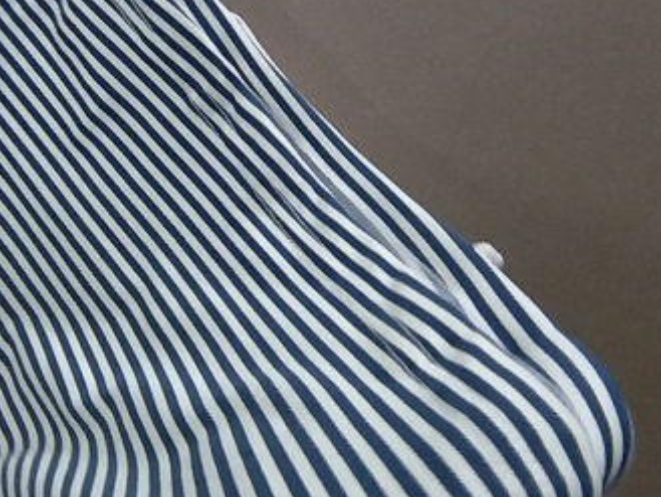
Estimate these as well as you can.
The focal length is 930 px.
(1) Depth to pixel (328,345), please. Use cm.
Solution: 28.1 centimetres
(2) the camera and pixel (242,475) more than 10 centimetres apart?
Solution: yes
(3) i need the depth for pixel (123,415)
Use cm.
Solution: 29.1 centimetres
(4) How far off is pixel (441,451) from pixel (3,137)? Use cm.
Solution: 19.2 centimetres
